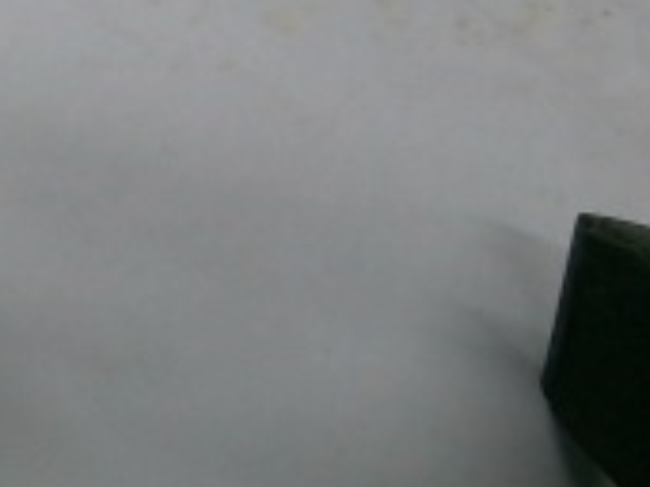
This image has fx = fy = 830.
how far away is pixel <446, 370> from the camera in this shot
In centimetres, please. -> 13.5 cm
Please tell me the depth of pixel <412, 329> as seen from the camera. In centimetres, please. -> 13.7 cm
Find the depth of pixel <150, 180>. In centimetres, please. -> 13.9 cm
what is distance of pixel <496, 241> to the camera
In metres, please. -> 0.144 m
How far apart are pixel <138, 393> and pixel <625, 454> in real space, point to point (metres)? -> 0.066 m
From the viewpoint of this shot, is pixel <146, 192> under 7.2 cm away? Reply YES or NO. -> NO
